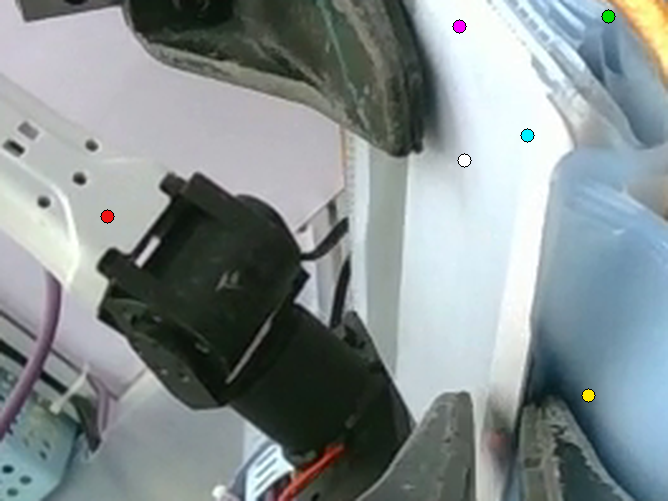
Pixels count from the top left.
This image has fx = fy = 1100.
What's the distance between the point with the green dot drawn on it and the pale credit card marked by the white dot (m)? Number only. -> 0.031
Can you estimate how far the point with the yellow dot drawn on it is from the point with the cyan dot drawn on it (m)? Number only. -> 0.030
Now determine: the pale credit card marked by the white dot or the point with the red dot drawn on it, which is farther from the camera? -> point with the red dot drawn on it
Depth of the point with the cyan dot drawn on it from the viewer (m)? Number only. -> 0.120
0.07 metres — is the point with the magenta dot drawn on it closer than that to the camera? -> no
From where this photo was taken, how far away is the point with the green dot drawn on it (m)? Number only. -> 0.111
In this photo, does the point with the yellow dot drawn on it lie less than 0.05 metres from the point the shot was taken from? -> no
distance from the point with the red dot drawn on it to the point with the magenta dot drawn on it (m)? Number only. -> 0.394
